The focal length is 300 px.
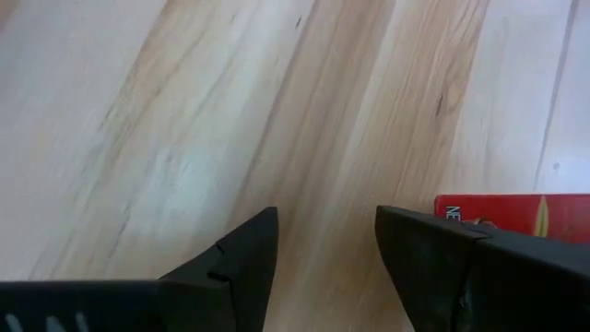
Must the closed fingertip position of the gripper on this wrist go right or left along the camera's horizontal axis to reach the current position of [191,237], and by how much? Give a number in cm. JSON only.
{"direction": "left", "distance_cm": 4.8}

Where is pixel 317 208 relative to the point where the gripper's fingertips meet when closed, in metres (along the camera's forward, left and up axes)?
(0.007, 0.003, 0.003)

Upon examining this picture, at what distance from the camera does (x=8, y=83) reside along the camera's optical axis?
0.102 m

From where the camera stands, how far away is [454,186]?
0.129 m

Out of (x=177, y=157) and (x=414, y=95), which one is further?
(x=414, y=95)

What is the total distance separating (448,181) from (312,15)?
0.304 ft

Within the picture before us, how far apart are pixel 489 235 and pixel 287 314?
2.92 inches

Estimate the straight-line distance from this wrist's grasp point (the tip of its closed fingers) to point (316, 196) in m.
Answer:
0.011

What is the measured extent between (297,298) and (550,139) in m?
0.141

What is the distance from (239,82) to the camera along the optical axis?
4.62 inches

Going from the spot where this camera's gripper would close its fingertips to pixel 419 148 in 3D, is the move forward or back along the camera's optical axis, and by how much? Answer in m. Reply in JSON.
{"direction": "forward", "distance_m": 0.019}

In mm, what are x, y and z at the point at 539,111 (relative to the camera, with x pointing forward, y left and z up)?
(143, -117, 28)

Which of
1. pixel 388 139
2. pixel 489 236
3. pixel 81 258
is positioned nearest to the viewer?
pixel 489 236

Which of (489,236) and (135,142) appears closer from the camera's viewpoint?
(489,236)

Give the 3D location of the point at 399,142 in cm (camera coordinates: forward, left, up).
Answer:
(12.7, -4.3, 1.1)

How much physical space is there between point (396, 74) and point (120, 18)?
0.114m

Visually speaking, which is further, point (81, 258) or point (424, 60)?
point (424, 60)

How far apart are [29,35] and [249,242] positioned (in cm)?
11.1

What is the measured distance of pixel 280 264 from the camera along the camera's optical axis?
0.364 feet

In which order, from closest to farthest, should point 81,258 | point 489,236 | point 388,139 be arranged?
point 489,236 < point 81,258 < point 388,139

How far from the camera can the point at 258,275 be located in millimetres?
77

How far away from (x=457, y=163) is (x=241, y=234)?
0.101 meters

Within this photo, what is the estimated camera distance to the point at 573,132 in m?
0.145

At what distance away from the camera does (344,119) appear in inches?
4.87

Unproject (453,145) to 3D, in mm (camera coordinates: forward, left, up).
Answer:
(132, -69, 10)

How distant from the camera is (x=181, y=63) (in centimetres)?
11.4

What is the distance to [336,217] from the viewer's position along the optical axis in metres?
0.117
